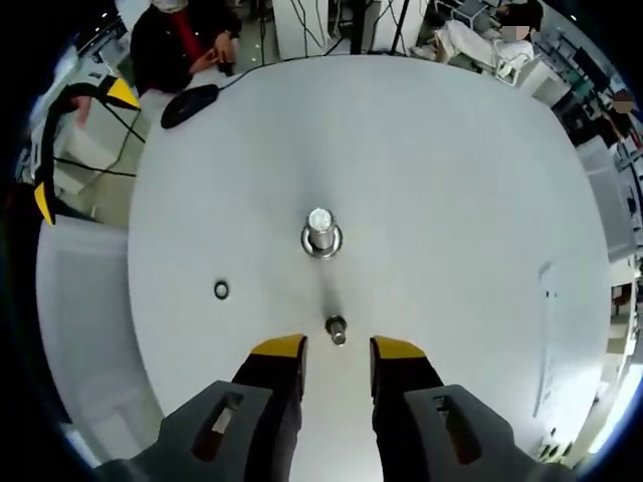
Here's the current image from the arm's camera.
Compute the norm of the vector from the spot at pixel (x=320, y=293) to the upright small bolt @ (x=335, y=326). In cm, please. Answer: roughly 3.5 centimeters
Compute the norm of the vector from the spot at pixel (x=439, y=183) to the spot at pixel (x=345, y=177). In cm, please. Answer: roughly 11.1 centimeters
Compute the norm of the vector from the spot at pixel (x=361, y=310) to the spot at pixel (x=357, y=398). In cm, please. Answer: roughly 9.3 centimeters
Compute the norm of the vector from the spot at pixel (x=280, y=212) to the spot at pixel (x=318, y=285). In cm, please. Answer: roughly 8.1 centimeters
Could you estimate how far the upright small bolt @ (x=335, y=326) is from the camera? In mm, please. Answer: roughly 169 millimeters
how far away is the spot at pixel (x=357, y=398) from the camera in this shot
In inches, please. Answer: roughly 6.7 inches
